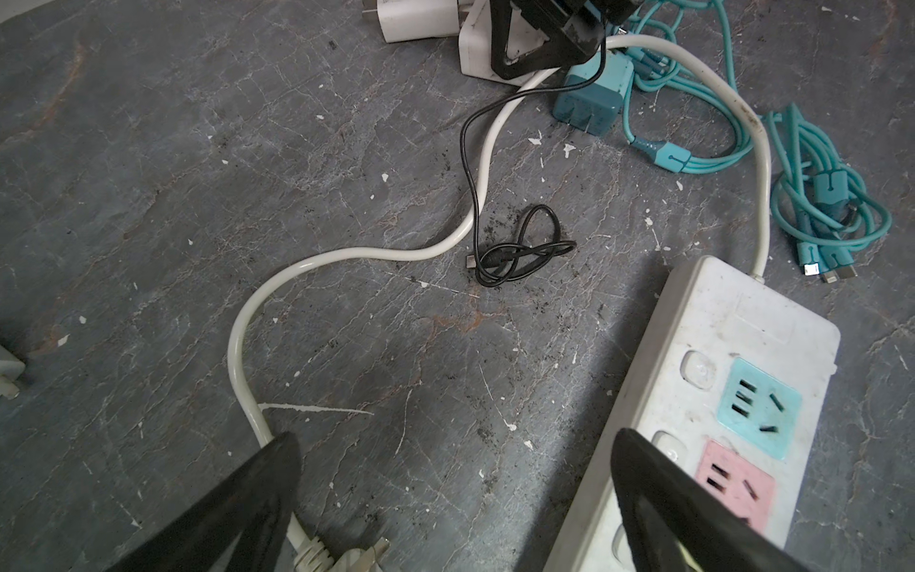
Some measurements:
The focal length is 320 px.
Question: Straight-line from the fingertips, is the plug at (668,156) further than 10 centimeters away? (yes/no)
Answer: Yes.

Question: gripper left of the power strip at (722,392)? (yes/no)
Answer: Yes.

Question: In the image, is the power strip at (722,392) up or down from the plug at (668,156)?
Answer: Down.

